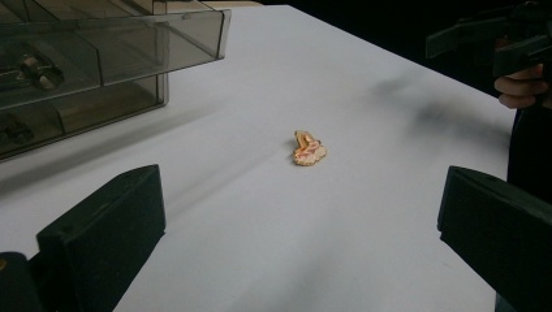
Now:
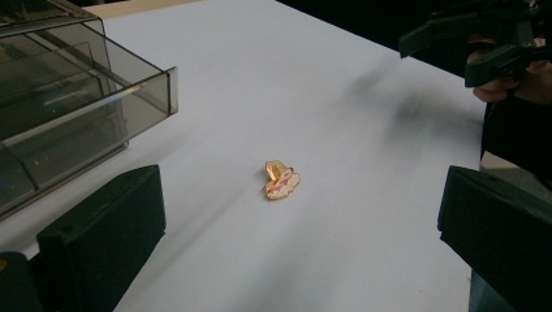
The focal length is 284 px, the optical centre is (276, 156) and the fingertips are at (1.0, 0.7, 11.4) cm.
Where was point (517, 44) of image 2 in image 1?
[548, 35]
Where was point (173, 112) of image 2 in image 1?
[220, 58]
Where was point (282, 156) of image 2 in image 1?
[309, 130]
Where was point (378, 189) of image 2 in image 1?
[399, 173]
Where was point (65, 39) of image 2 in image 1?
out of view
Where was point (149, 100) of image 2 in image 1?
[195, 44]
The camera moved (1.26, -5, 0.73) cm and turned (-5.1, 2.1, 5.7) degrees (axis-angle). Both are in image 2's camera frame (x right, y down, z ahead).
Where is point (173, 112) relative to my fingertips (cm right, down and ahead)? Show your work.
Same point in image 1: (220, 58)
Lens distortion: small
Corrected for the turn = (220, 58) rotated by (5.1, -2.1, -5.7) degrees = (196, 35)
Shift in y = 35 - 112 = -77 px
Pixels from centre = 35 - 156 = -121 px
Depth = (focal length * move down - pixels from centre * move ahead) / shift = (284 * (-5) - (-121) * 0.73) / (-77) = (-1420 - (-88.33)) / (-77) = -1331.67 / (-77) = 17.3 cm
Right of the camera = (x - centre x) * depth / focal length = (173 - 276) * 17.3 / 284 = -6.3 cm
Down from the camera = (y - centre y) * depth / focal length = (112 - 156) * 17.3 / 284 = -2.7 cm
Offset = (right, down, depth) - fingertips = (-6.3, -2.7, 17.3) - (1.0, 0.7, 11.4) = (-7.3, -3.4, 5.9) cm
Between the fingers? no
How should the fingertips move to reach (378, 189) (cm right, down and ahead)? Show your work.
Same point in image 1: (399, 173)
Lens distortion: small
Corrected for the turn = (399, 173) rotated by (5.1, -2.1, -5.7) degrees = (387, 136)
Shift in y = 136 - 189 = -53 px
Pixels from centre = 136 - 156 = -20 px
Depth = (focal length * move down - pixels from centre * move ahead) / shift = (284 * (-5) - (-20) * 0.73) / (-53) = (-1420 - (-14.6)) / (-53) = -1405.4 / (-53) = 26.5 cm
Right of the camera = (x - centre x) * depth / focal length = (378 - 276) * 26.5 / 284 = 9.5 cm
Down from the camera = (y - centre y) * depth / focal length = (189 - 156) * 26.5 / 284 = 3.1 cm
Offset = (right, down, depth) - fingertips = (9.5, 3.1, 26.5) - (1.0, 0.7, 11.4) = (8.5, 2.4, 15.1) cm
Between the fingers? no
